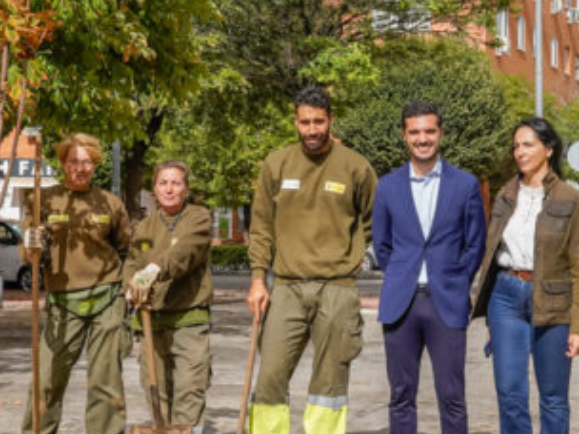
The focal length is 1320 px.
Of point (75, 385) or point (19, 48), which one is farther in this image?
point (75, 385)

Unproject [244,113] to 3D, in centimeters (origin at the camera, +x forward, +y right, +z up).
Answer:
(2690, -89, 209)

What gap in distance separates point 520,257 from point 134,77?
8199 millimetres

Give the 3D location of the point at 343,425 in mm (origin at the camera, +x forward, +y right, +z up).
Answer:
(6876, 283, -1088)

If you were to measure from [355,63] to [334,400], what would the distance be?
1803cm

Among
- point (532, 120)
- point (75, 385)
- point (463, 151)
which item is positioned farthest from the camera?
point (463, 151)

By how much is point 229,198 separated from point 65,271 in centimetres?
4102

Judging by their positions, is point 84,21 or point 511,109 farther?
point 511,109

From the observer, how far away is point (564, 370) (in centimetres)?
628

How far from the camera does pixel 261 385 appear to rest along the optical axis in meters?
6.90

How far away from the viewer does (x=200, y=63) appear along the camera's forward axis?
47.2ft

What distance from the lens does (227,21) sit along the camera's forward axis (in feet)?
85.7

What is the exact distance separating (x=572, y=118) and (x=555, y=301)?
37885 mm

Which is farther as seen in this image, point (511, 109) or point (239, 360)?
point (511, 109)

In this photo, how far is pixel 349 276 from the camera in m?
6.92

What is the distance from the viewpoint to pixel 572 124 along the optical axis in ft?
139

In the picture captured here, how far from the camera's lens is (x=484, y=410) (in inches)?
404

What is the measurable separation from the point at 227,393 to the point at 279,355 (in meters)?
4.51

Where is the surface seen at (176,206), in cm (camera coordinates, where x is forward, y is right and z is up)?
(738, -62, 6)

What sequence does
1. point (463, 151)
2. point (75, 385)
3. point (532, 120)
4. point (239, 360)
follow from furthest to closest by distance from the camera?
point (463, 151) > point (239, 360) > point (75, 385) > point (532, 120)

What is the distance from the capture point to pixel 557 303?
6.23 meters

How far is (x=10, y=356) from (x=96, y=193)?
24.4 ft

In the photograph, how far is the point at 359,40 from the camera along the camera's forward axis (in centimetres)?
2682
